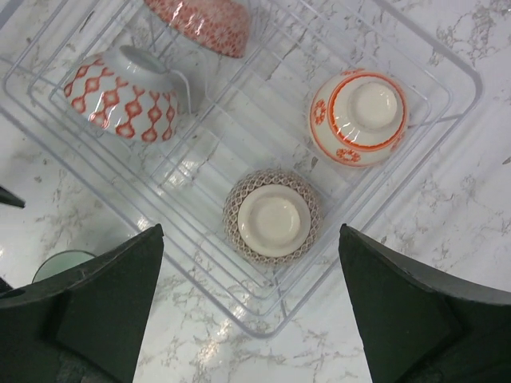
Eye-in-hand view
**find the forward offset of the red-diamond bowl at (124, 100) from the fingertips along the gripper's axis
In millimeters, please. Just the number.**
166

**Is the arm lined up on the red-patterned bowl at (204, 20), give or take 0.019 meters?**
No.

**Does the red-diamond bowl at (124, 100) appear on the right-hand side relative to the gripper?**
No.

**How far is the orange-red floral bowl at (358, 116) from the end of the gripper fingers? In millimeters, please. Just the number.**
211

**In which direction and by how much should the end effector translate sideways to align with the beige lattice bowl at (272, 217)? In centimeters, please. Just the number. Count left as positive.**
-2.1

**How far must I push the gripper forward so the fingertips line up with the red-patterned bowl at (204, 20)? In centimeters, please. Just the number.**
22.3

